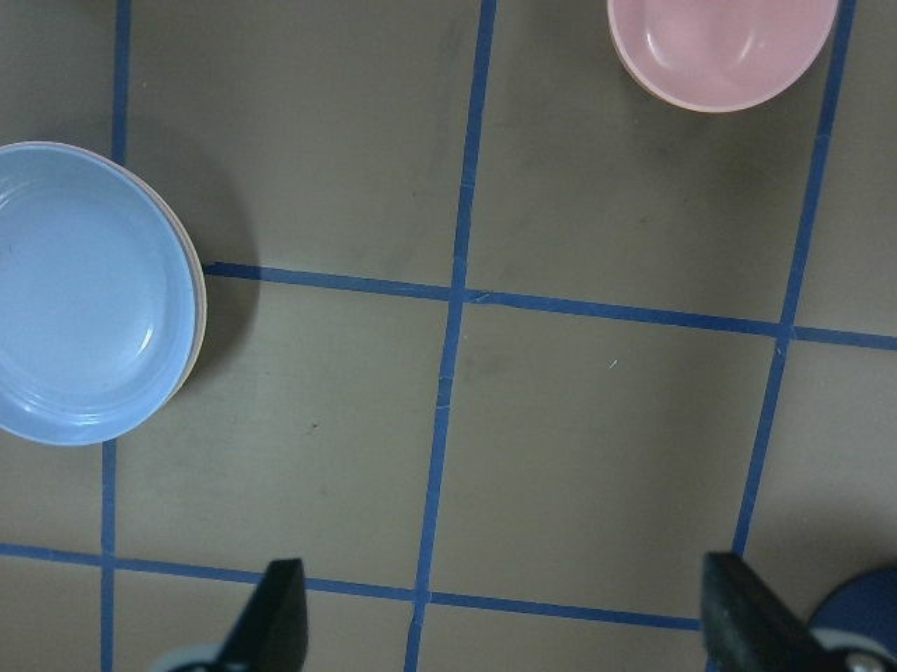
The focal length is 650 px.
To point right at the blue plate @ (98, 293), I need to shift twenty-six centimetres left and five centimetres up.
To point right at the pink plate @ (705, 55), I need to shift fifteen centimetres right and twenty-one centimetres up.
